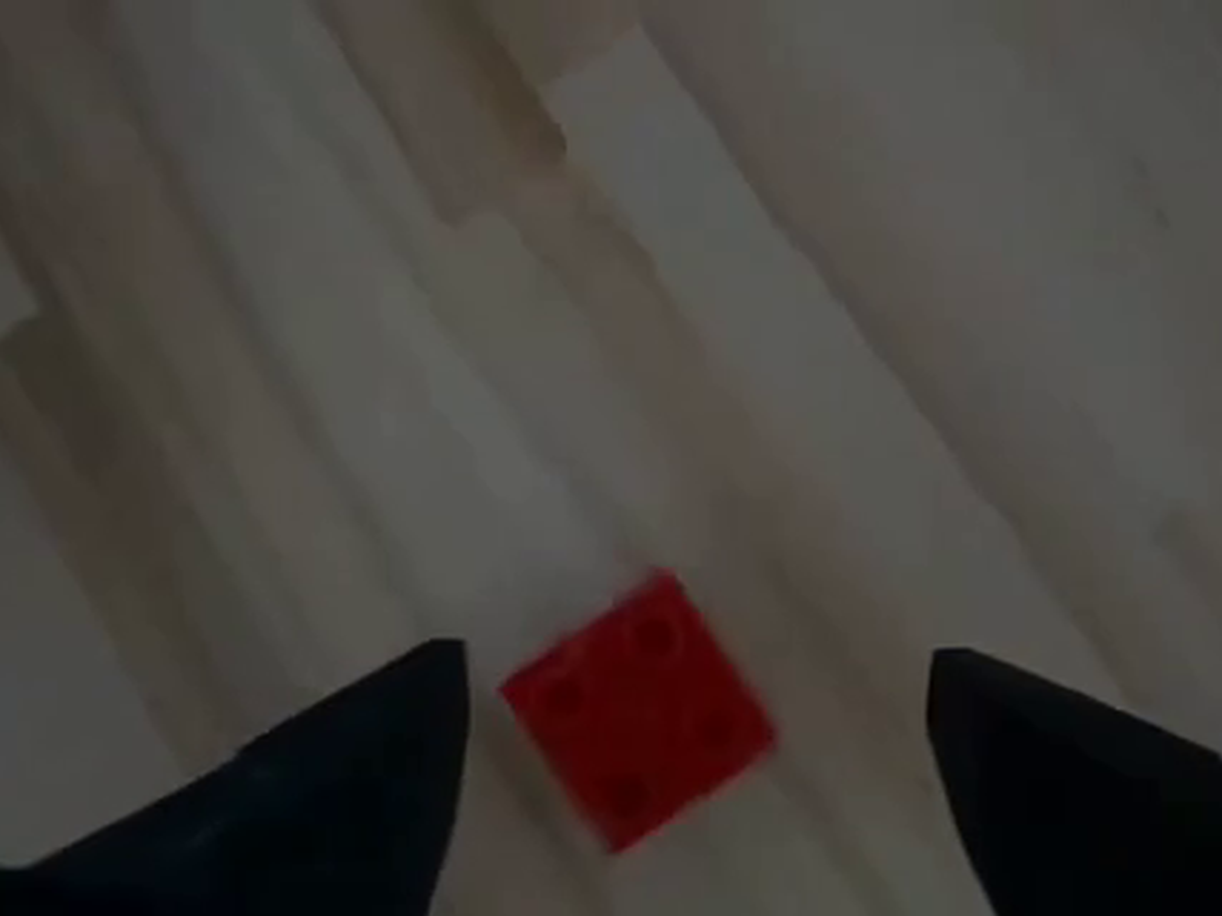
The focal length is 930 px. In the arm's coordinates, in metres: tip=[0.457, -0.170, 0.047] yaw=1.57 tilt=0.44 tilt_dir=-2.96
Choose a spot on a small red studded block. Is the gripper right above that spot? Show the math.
Small red studded block: at (633, 708)
Going straight down, the gripper lands at: (707, 655)
Offset right in the picture ≈ -0.011 m
Offset up in the picture ≈ -0.008 m
Picture right, in the arm's axes = (cos(yaw), sin(yaw)) = (cos(1.57), sin(1.57)) = (0.001, 1.000)
Picture up, in the arm's axes = (-sin(yaw), cos(yaw)) = (-1.000, 0.001)
Move = offset right × picture right + offset up × picture up = -0.011 × (0.001, 1.000) + (-0.008) × (-1.000, 0.001) = (0.008, -0.011) m
Goal = tip + move = (0.457, -0.170) + (0.008, -0.011) = (0.465, -0.181) m
Distance to move = √(0.008² + (-0.011)²) = 0.014 m
Lined up (within 0.02 m)? 0.014 < 0.02, so yes
